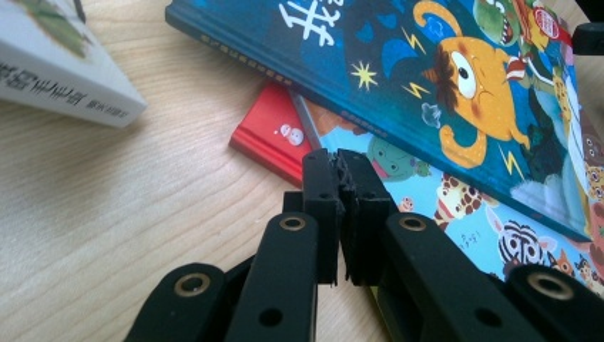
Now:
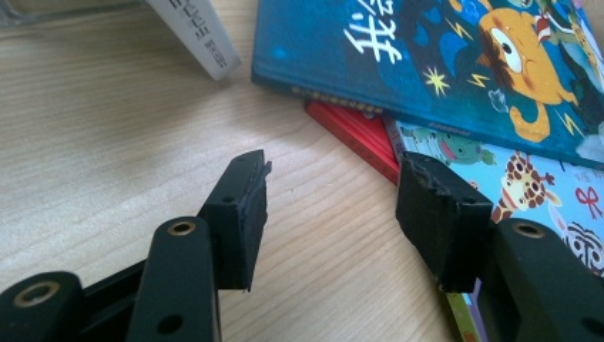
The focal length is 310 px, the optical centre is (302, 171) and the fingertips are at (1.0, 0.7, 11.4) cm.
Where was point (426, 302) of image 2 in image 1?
[369, 323]
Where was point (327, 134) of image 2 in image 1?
[253, 165]
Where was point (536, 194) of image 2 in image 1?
[473, 198]
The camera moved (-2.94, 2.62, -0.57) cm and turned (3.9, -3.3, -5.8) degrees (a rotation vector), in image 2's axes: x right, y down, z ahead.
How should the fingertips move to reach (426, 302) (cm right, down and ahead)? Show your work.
In image 1: (369, 323)
Lens distortion: small
With the camera's turn undone = (369, 323) rotated by (-3.9, 3.3, 5.8) degrees = (373, 360)
Parallax in y = 360 - 302 = 58 px
Pixels from centre = 360 - 171 = 189 px
Depth = (focal length * move down - pixels from centre * move ahead) / parallax = (310 * 2.62 - 189 * (-0.57)) / 58 = (812.2 - (-107.73)) / 58 = 919.93 / 58 = 15.9 cm
Right of the camera = (x - centre x) * depth / focal length = (426 - 302) * 15.9 / 310 = 6.4 cm
Down from the camera = (y - centre y) * depth / focal length = (302 - 171) * 15.9 / 310 = 6.7 cm
From the fingertips = (right, down, depth) - fingertips = (6.4, 6.7, 15.9) - (1.0, 0.7, 11.4) = (5.4, 6.0, 4.5) cm
Between the fingers? no
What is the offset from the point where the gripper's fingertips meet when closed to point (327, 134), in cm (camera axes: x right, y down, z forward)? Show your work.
In image 1: (253, 165)
Lens distortion: small
With the camera's turn undone = (253, 165) rotated by (-3.9, 3.3, 5.8) degrees = (271, 182)
Parallax in x = 271 - 327 = -56 px
Pixels from centre = 271 - 302 = -31 px
Depth = (focal length * move right - pixels from centre * move ahead) / parallax = (310 * (-2.94) - (-31) * (-0.57)) / (-56) = (-911.4 - 17.67) / (-56) = -929.07 / (-56) = 16.6 cm
Right of the camera = (x - centre x) * depth / focal length = (327 - 302) * 16.6 / 310 = 1.3 cm
Down from the camera = (y - centre y) * depth / focal length = (134 - 171) * 16.6 / 310 = -2.0 cm
From the fingertips = (right, down, depth) - fingertips = (1.3, -2.0, 16.6) - (1.0, 0.7, 11.4) = (0.3, -2.7, 5.2) cm
Between the fingers? no
